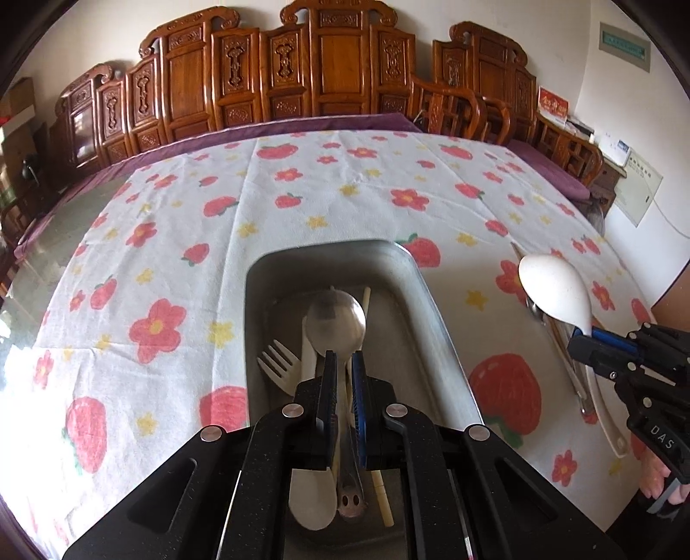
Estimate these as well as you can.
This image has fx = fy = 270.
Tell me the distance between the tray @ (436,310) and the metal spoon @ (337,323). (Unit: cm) 7 centimeters or so.
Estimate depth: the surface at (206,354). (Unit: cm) The camera is 19 centimeters from the surface at (206,354).
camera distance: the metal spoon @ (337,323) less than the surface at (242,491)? No
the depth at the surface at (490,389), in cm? Somewhere near 18 centimeters.
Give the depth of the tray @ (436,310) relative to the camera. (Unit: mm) Close to 163 millimeters.
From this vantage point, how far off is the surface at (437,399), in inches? Its depth is about 7 inches.
